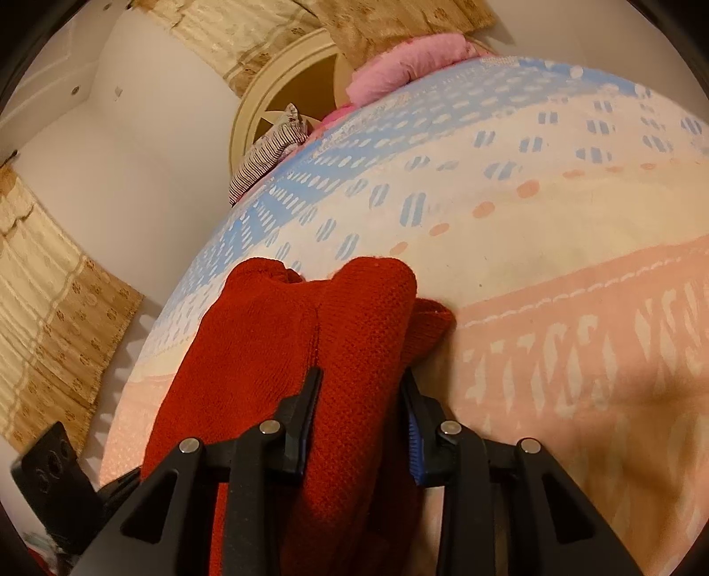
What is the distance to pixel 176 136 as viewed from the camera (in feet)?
4.763

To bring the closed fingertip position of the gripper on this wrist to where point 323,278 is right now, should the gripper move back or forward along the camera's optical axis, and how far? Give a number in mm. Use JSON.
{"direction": "forward", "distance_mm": 92}

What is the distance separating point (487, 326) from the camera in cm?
10.9

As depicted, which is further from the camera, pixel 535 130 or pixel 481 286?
pixel 535 130

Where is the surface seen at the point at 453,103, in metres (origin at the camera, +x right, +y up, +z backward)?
(0.150, 0.313, -0.316)

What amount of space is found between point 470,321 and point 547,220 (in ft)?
0.228

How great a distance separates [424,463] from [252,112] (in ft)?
6.146

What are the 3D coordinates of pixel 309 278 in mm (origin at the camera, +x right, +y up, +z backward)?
(-42, 24, -237)

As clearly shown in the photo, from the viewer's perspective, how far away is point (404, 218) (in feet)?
0.636

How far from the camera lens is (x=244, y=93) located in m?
1.188

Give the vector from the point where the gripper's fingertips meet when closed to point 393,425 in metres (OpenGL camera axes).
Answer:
(0.012, -0.006, 0.039)

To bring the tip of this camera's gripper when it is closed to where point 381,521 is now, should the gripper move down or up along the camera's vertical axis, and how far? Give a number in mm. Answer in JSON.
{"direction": "down", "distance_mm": 46}

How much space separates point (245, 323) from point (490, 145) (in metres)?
0.240

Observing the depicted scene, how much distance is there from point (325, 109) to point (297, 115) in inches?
6.47

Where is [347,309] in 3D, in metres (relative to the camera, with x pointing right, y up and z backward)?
(-0.004, -0.002, -0.110)

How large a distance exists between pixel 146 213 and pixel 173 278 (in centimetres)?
60.8

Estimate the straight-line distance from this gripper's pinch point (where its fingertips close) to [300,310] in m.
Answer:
0.052

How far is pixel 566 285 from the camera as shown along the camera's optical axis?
0.089 meters

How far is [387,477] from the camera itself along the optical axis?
0.086m

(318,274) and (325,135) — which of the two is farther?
(325,135)

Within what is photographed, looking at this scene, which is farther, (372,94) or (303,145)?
(303,145)

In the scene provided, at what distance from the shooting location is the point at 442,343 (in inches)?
4.74

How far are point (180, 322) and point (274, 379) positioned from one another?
48.9cm

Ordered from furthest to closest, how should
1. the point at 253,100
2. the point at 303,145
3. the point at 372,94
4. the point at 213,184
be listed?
the point at 213,184 > the point at 253,100 > the point at 303,145 > the point at 372,94

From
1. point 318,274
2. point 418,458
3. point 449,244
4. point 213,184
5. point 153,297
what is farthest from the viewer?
point 213,184

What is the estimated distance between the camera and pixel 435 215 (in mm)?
173

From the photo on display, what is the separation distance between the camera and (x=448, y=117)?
0.286 m
